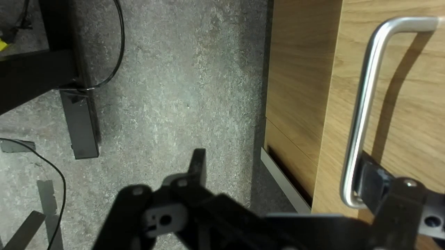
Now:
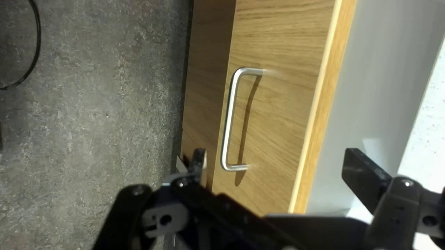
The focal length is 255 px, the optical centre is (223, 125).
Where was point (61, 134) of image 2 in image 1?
[147, 126]
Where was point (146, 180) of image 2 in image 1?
[229, 171]
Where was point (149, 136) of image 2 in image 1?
[230, 126]
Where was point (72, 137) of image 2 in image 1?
[157, 129]
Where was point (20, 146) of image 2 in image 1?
[115, 139]
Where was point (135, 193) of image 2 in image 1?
on the gripper
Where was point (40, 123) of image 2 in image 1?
[129, 117]
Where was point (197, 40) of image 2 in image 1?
[282, 13]
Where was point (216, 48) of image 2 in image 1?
[310, 17]
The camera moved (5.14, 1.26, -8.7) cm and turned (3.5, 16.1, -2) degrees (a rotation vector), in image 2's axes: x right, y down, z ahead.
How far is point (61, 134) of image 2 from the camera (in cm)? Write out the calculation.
Same point in image 1: (147, 126)
Lens distortion: small
Corrected for the turn = (147, 126) rotated by (-3.5, -16.1, 2) degrees = (59, 139)
Shift in y = 139 - 134 = 5 px, too small to triangulate
Estimated depth: about 87.5 cm
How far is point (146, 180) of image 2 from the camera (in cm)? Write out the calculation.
Same point in image 1: (229, 171)
Lens distortion: small
Corrected for the turn = (229, 171) rotated by (-3.5, -16.1, 2) degrees = (153, 188)
Shift in y = 188 - 180 = 8 px, too small to triangulate
Estimated depth: about 105.8 cm
